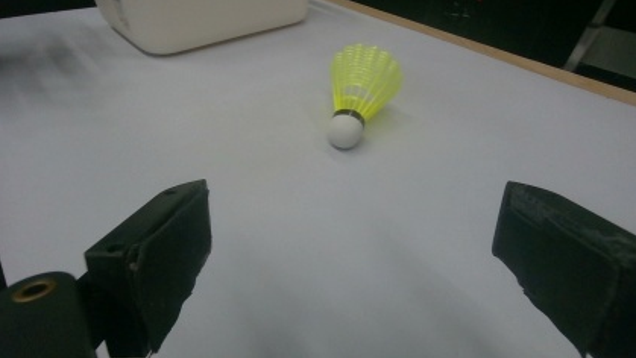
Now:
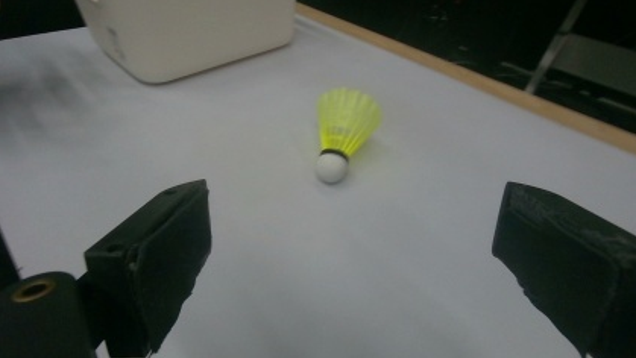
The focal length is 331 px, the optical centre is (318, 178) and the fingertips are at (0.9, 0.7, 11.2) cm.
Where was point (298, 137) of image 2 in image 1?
[310, 105]
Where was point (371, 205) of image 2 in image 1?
[389, 172]
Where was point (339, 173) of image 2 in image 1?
[353, 137]
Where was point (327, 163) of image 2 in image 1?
[340, 124]
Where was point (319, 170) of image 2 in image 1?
[331, 134]
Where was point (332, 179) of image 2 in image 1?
[345, 144]
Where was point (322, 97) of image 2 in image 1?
[336, 57]
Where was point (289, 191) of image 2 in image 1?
[297, 157]
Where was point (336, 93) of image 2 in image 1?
[351, 48]
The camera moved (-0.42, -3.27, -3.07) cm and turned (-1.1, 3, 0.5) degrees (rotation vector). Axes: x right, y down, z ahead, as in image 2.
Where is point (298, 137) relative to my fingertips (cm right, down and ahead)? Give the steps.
Match in image 1: (310, 105)
Lens distortion: small
With the camera's turn undone = (310, 105) rotated by (1.1, -3, -0.5) degrees = (292, 98)
Parallax in y = 98 - 137 = -39 px
Pixels from centre = 98 - 178 = -80 px
Depth = (focal length · move down - pixels from centre · move ahead) / parallax = (331 · (-3.27) - (-80) · (-3.07)) / (-39) = (-1082.37 - 245.6) / (-39) = -1327.97 / (-39) = 34.1 cm
Right of the camera = (x - centre x) · depth / focal length = (298 - 318) · 34.1 / 331 = -2.1 cm
Down from the camera = (y - centre y) · depth / focal length = (137 - 178) · 34.1 / 331 = -4.2 cm
From the fingertips = (right, down, depth) - fingertips = (-2.1, -4.2, 34.1) - (0.9, 0.7, 11.2) = (-3.0, -4.9, 22.9) cm
Would the fingertips close on that exact spot? no
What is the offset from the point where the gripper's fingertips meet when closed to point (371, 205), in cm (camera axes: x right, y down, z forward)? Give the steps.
Match in image 1: (389, 172)
Lens distortion: small
With the camera's turn undone = (389, 172) rotated by (1.1, -3, -0.5) degrees = (371, 165)
Parallax in y = 165 - 205 = -40 px
Pixels from centre = 165 - 178 = -13 px
Depth = (focal length · move down - pixels from centre · move ahead) / parallax = (331 · (-3.27) - (-13) · (-3.07)) / (-40) = (-1082.37 - 39.91) / (-40) = -1122.28 / (-40) = 28.1 cm
Right of the camera = (x - centre x) · depth / focal length = (371 - 318) · 28.1 / 331 = 4.5 cm
Down from the camera = (y - centre y) · depth / focal length = (205 - 178) · 28.1 / 331 = 2.3 cm
From the fingertips = (right, down, depth) - fingertips = (4.5, 2.3, 28.1) - (0.9, 0.7, 11.2) = (3.6, 1.6, 16.9) cm
Would the fingertips close on that exact spot? no
